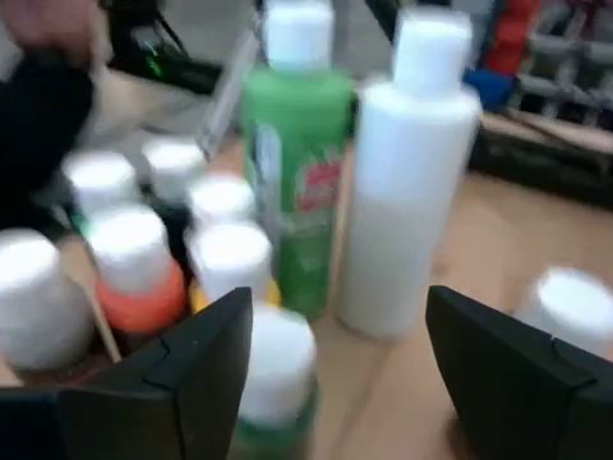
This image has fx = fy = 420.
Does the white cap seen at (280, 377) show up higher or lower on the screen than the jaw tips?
The white cap seen at (280, 377) is lower in the photo.
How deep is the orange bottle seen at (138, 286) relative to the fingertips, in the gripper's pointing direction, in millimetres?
It's 41 mm.
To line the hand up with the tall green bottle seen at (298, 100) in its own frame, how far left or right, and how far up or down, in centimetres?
Aligning the claw with the tall green bottle seen at (298, 100) in the end effector's frame takes 1.1 cm to the left and 4.7 cm up.
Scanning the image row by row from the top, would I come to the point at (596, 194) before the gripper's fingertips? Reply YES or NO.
YES.
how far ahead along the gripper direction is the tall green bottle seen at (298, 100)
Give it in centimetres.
Looks like 7.9 cm.
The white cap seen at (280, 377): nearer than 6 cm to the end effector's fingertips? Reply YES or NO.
YES
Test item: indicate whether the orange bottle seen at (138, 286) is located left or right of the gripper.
Pretty sure it's left.
